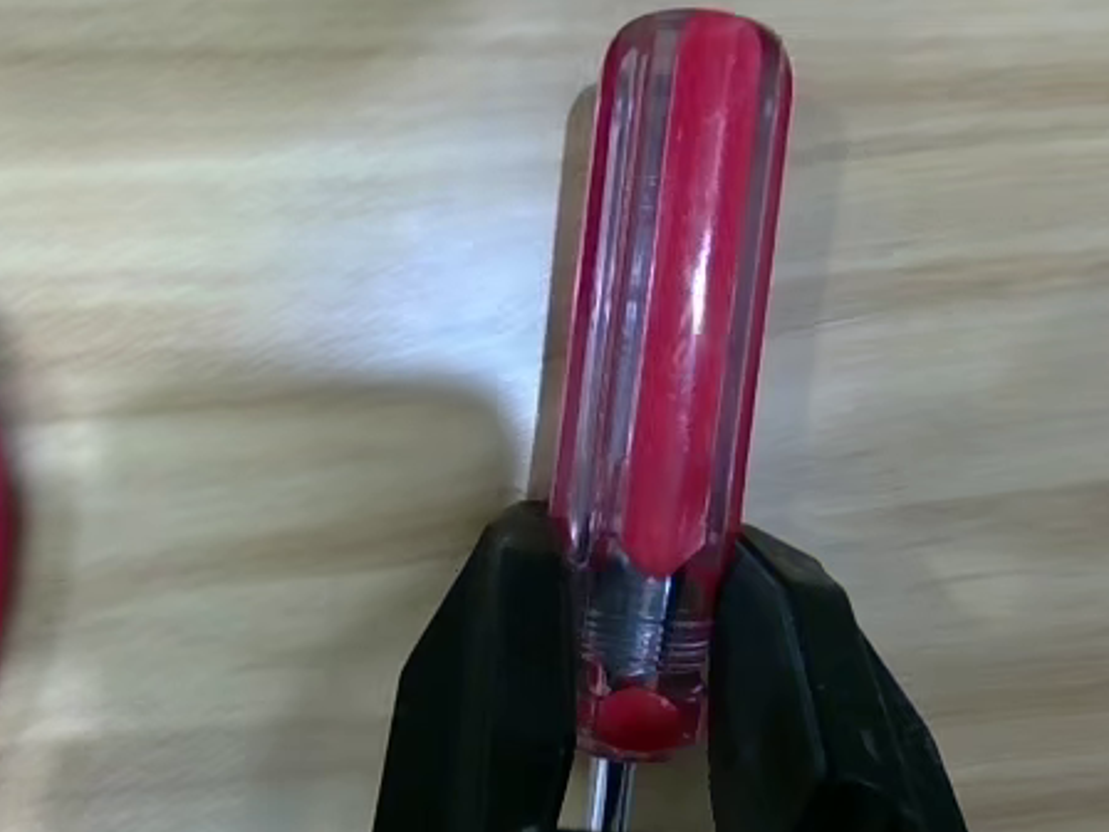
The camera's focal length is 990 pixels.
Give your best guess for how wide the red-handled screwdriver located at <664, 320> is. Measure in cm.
approximately 2.0 centimeters
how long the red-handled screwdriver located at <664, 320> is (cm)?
approximately 8.0 centimeters
